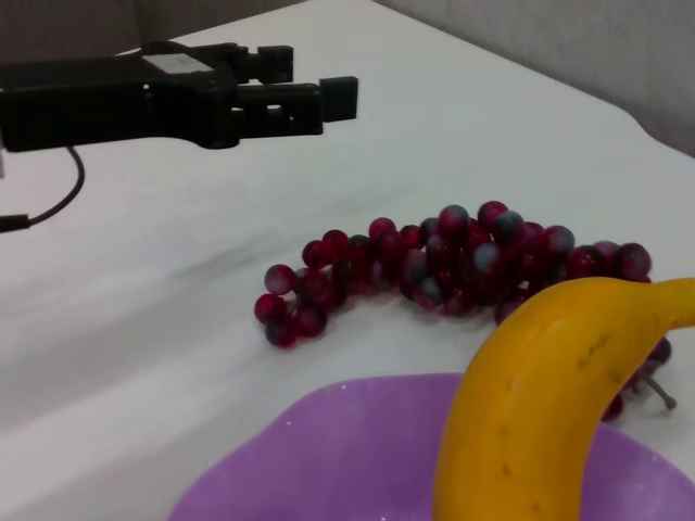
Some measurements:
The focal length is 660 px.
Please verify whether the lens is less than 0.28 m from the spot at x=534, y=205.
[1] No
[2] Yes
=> 1
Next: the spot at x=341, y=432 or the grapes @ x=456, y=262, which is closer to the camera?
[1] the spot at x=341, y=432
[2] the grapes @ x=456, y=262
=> 1
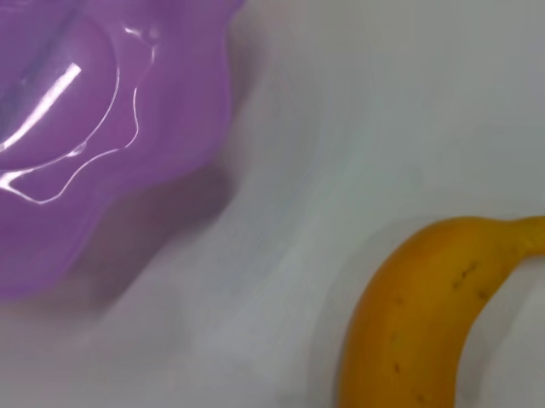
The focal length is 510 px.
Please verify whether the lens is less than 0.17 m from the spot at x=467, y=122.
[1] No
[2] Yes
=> 1
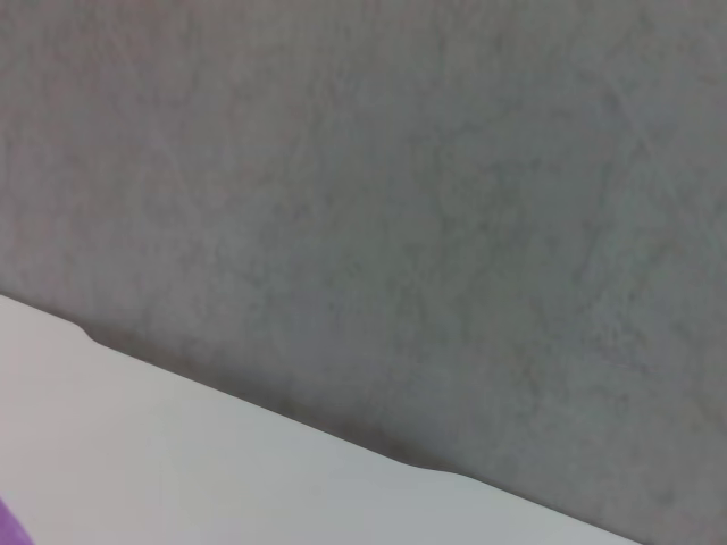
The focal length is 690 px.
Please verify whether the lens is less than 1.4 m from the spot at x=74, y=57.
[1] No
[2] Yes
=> 2
